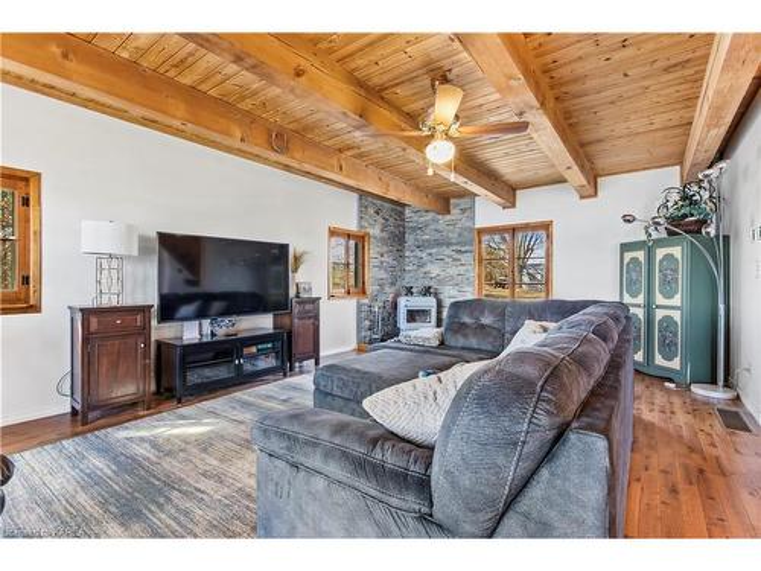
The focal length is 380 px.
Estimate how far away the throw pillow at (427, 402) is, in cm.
119.4
